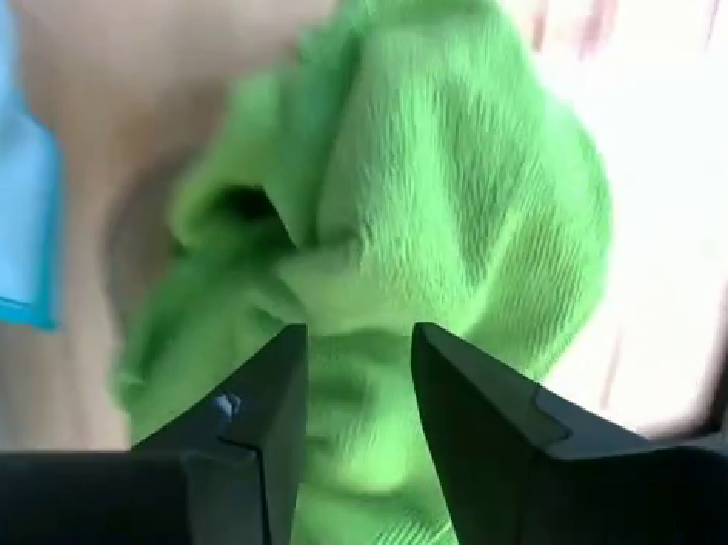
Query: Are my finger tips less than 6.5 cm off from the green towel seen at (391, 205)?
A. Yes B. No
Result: A. Yes
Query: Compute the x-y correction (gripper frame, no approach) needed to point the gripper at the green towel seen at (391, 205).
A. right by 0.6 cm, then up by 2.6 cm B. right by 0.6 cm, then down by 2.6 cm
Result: A. right by 0.6 cm, then up by 2.6 cm
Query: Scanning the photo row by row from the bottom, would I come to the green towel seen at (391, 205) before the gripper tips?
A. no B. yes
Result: A. no
